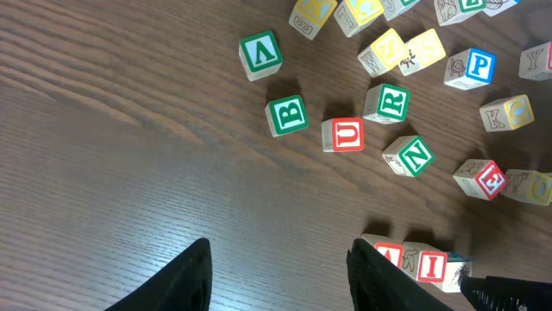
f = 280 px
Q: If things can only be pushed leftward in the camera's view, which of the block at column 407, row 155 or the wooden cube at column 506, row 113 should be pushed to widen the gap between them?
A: the block
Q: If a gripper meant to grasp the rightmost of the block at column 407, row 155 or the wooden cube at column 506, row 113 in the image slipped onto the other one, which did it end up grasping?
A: the block
